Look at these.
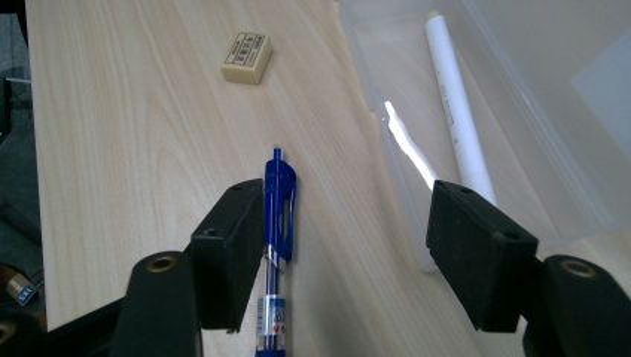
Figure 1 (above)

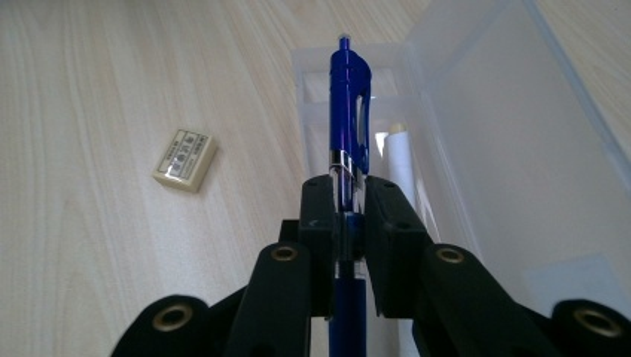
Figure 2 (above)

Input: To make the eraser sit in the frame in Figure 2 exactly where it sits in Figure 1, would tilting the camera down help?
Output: Yes.
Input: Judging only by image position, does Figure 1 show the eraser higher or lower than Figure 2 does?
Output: Higher.
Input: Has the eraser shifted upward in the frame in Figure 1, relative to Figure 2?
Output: Yes.
